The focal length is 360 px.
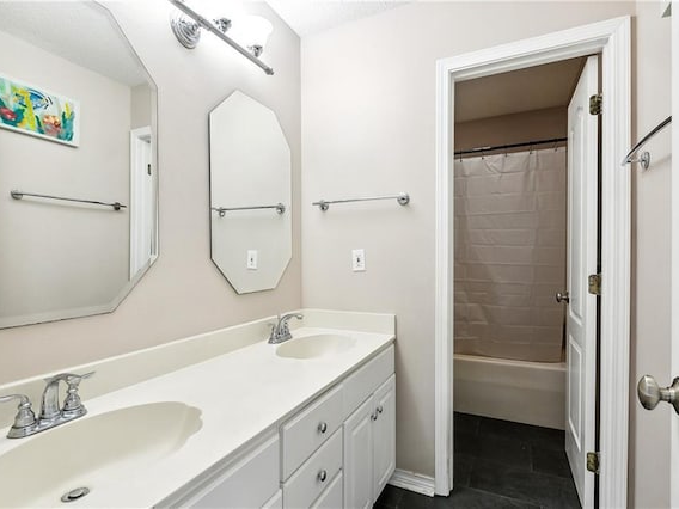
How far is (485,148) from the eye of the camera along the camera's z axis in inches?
112

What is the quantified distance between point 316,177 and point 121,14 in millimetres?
1107

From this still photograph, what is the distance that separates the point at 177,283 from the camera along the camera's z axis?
1.32 metres

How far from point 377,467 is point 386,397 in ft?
0.95

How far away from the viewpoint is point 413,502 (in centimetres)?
171

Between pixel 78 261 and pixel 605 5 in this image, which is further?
pixel 605 5

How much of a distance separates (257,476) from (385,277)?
1.16m

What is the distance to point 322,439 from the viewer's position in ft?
3.78

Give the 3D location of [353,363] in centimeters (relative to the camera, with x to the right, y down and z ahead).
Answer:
(5, 41, 136)

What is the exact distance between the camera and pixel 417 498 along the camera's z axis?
5.69ft

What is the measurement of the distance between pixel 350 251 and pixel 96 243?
117 cm

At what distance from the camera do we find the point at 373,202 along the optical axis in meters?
1.88

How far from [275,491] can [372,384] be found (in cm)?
68

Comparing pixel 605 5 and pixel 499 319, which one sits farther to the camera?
pixel 499 319

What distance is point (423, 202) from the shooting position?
1.77m

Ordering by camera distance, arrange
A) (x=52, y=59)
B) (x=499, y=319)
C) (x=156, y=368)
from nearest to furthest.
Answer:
1. (x=52, y=59)
2. (x=156, y=368)
3. (x=499, y=319)

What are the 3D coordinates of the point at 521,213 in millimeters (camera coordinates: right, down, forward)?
(1326, -301, 2647)

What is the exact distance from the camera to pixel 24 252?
0.92 meters

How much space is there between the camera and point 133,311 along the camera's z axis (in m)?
1.17

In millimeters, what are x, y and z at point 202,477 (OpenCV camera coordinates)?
(-266, 433, 704)

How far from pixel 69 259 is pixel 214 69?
946 millimetres

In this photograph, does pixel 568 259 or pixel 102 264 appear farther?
pixel 568 259

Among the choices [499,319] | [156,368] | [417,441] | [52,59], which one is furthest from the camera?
[499,319]
